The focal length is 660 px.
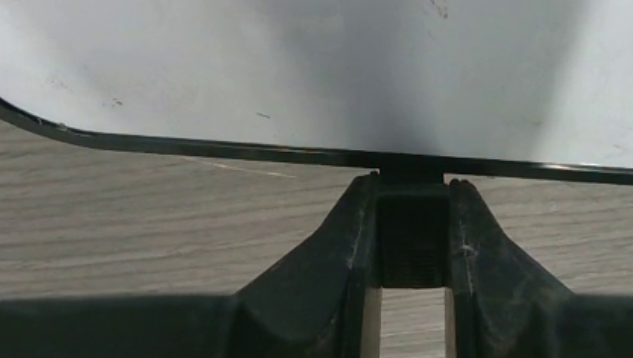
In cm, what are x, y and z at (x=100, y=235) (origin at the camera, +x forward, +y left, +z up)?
(19.9, 6.0, -1.5)

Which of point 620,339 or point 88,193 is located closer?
point 620,339

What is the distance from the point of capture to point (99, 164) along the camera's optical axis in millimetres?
189

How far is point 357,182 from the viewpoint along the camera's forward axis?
14.3 cm

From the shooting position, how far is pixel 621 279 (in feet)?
0.600

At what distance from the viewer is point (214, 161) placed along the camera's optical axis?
184 millimetres

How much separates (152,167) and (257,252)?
0.122 ft

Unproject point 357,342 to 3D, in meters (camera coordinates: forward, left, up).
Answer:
(0.082, -0.005, -0.020)

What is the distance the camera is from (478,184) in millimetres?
174

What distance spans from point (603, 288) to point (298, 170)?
9.5 centimetres

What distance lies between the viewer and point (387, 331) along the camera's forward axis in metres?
0.200

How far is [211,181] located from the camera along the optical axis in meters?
0.186

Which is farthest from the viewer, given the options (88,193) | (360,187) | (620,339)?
(88,193)

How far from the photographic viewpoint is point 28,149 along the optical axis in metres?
0.190

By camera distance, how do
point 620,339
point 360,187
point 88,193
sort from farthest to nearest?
point 88,193, point 360,187, point 620,339

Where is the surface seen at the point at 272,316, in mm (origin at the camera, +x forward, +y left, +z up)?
(77, 5, -15)

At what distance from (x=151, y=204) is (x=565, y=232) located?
116mm

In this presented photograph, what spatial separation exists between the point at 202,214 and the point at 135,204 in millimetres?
19

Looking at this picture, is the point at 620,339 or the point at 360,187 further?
the point at 360,187

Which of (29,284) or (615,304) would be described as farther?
(29,284)

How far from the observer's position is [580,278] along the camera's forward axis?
18.5 centimetres

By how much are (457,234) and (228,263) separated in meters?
0.102
